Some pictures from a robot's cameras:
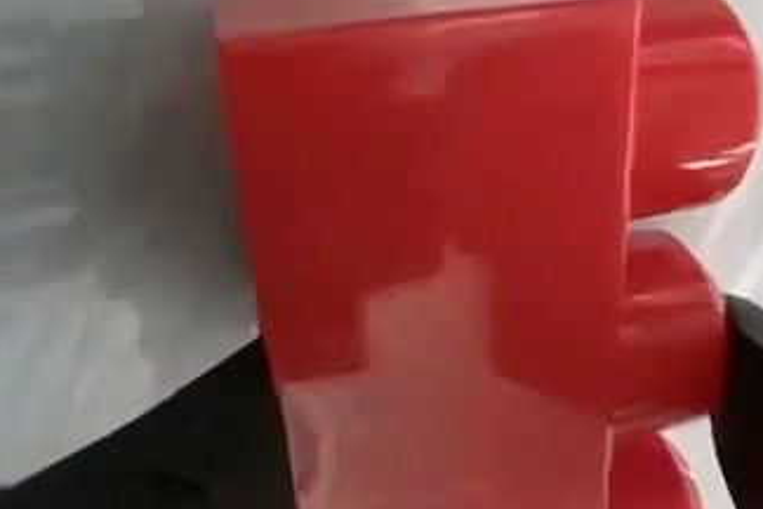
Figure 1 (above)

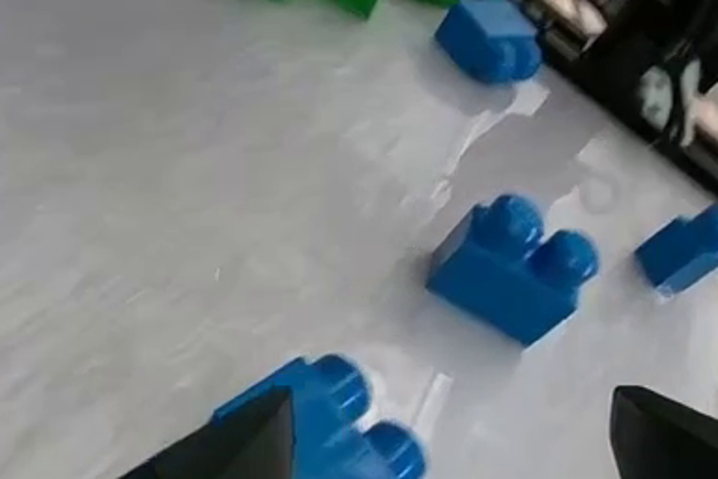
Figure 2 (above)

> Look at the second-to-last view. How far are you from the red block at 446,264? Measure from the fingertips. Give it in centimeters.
3.1 cm
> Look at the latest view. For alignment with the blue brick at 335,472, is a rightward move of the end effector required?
no
